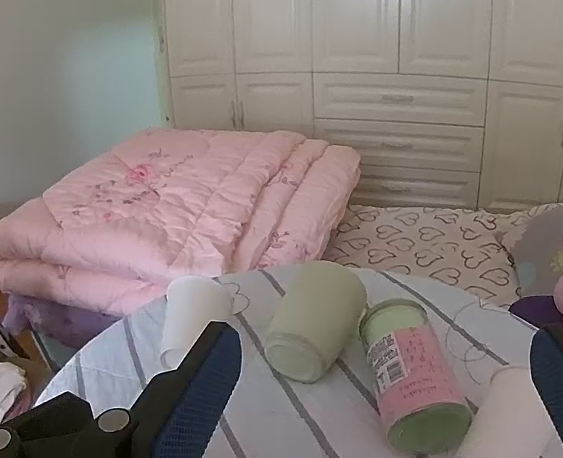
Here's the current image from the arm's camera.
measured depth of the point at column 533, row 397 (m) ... 0.27
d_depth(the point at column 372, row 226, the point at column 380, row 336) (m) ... 1.18
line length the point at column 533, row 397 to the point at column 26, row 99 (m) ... 3.02
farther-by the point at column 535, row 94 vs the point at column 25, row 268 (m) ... 0.53
